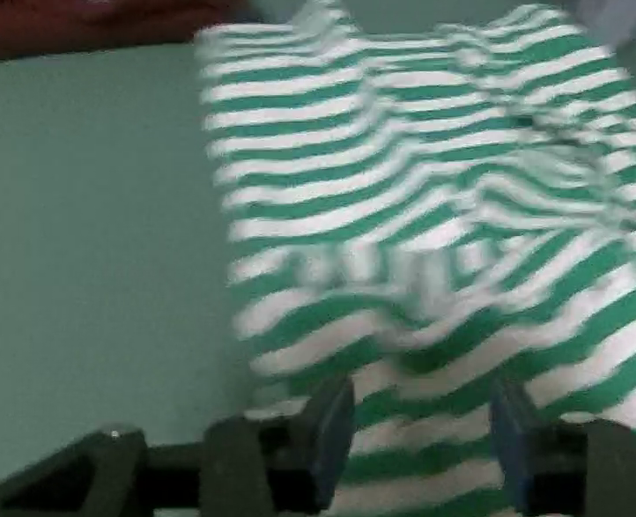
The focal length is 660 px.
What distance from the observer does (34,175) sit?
0.322 m

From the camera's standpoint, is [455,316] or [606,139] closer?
[455,316]

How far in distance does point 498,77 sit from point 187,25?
0.665 ft

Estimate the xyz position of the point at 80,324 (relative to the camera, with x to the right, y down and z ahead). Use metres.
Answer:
(-0.103, 0.029, 0.269)

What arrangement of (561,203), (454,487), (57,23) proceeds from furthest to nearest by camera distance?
(57,23) → (561,203) → (454,487)

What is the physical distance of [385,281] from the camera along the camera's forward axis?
0.911 ft

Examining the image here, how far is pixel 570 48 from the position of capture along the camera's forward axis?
395 mm

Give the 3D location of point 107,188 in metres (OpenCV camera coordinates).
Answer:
(-0.108, -0.034, 0.320)

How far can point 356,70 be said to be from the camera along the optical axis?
36.8 centimetres

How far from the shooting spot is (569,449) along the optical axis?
0.095 meters

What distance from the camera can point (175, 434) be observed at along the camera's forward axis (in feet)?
0.790

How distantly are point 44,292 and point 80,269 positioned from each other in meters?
0.021

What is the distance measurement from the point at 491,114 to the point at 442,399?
0.676 ft

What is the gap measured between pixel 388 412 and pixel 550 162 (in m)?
0.171

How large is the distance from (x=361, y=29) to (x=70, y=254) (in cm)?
26.0

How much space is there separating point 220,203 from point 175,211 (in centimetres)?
2.3

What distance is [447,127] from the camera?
37.0 centimetres

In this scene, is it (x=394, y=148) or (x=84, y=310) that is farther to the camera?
(x=394, y=148)

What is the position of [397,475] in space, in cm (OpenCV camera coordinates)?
(2.6, 7.5, 21.7)

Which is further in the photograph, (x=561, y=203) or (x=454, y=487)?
(x=561, y=203)

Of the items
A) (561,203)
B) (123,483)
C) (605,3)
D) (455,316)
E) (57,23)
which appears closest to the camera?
(123,483)

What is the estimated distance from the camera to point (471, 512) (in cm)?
20.6

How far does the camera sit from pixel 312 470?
0.097 m
